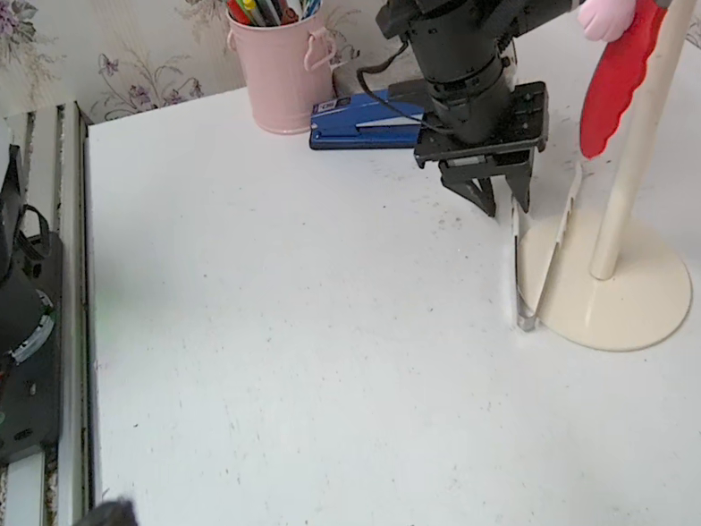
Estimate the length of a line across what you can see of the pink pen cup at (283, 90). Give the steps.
Physical size ≈ 10.7 cm
Edges: (280, 26), (285, 133)
Size in pixels = √((285 − 280)² + (133 − 26)²) = 107 px
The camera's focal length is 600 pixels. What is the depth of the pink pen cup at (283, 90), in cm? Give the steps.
Depth = focal length × physical size ÷ size in pixels = 600 × 10.7 ÷ 107 = 60.0 cm
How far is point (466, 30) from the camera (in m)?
0.389
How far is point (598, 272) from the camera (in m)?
0.485
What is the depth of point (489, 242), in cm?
52.4
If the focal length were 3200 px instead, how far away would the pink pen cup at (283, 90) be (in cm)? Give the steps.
Depth = focal length × physical size ÷ size in pixels = 3200 × 10.7 ÷ 107 = 320.0 cm
